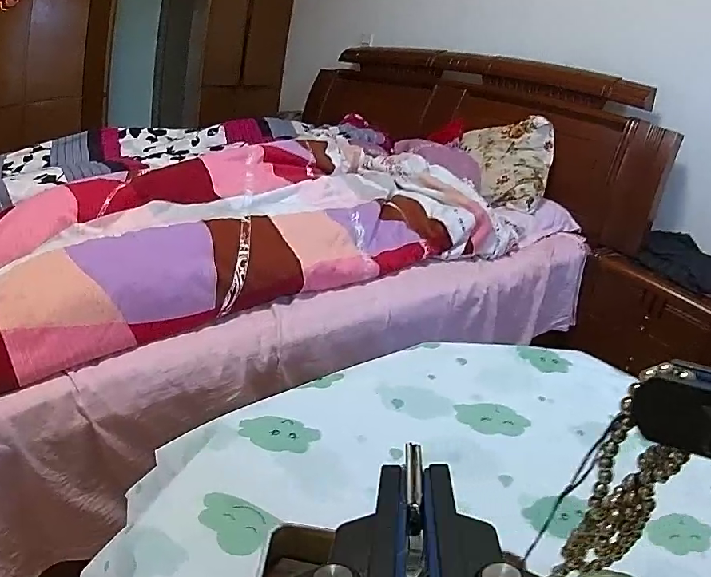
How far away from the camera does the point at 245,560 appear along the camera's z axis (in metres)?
0.260

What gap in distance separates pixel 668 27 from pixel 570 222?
0.902 metres

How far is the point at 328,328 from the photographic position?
90.5cm

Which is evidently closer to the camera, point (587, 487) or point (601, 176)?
point (587, 487)

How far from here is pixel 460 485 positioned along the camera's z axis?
343mm

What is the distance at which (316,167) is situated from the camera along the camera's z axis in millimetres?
1409

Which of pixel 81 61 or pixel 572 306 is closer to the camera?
pixel 572 306

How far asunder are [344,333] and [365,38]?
7.621 feet

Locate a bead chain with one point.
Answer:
[622, 504]

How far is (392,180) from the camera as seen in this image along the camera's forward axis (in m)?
1.411

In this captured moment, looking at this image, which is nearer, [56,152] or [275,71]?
[56,152]

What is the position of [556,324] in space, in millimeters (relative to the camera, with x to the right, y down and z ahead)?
(631, 104, 1459)

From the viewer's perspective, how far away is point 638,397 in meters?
0.109

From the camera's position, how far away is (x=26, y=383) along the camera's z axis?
589 millimetres

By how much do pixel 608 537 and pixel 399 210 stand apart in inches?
44.91

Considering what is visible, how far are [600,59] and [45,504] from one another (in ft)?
7.052

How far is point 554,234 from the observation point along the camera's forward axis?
4.952 feet

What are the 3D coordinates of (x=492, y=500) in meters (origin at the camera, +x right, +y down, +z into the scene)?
(0.100, 0.156, 0.330)
